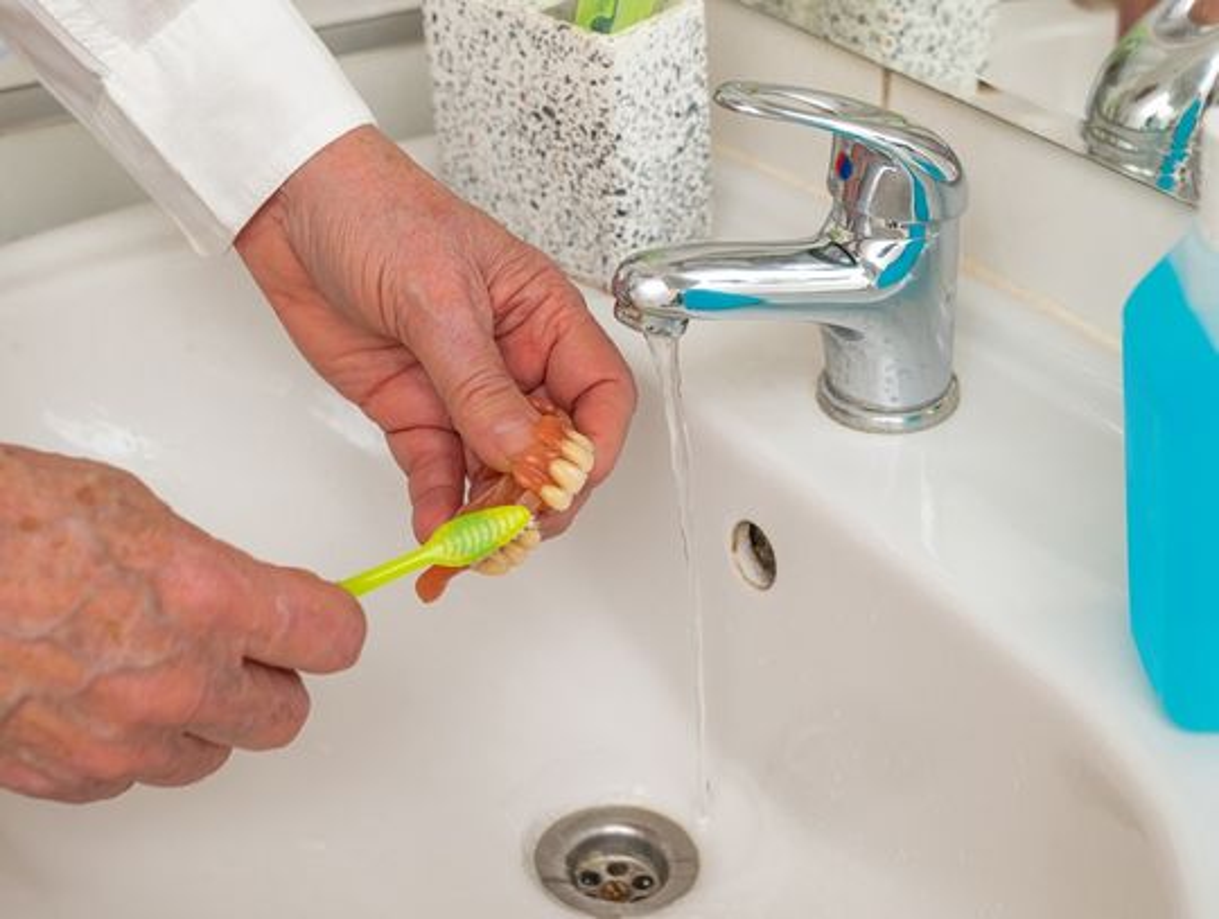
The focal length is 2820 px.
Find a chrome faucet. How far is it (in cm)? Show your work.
Location: (840, 265)
Edge pixels: (633, 256), (949, 314)
Span in pixels = √((949 - 633)² + (314 - 256)²) = 321 px
Actual span ≈ 11.2 cm
Distance = focal length × actual span / span in pixels = 2820 × 11.2 / 321 = 98.4 cm
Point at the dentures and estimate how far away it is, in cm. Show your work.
Location: (527, 488)
Edge pixels: (432, 601), (576, 432)
Span in pixels = √((576 - 432)² + (601 - 432)²) = 222 px
Actual span ≈ 7.7 cm
Distance = focal length × actual span / span in pixels = 2820 × 7.7 / 222 = 97.8 cm
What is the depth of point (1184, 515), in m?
0.84
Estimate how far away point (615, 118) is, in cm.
105.3
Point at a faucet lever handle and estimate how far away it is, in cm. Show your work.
Location: (865, 152)
Edge pixels: (730, 82), (965, 206)
Span in pixels = √((965 - 730)² + (206 - 82)²) = 266 px
Actual span ≈ 9.1 cm
Distance = focal length × actual span / span in pixels = 2820 × 9.1 / 266 = 96.5 cm
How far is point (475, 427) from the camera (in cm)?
98.5
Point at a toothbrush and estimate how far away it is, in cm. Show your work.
Location: (450, 547)
Edge pixels: (344, 588), (529, 513)
Span in pixels = √((529 - 344)² + (588 - 513)²) = 200 px
Actual span ≈ 6.8 cm
Distance = focal length × actual span / span in pixels = 2820 × 6.8 / 200 = 95.9 cm
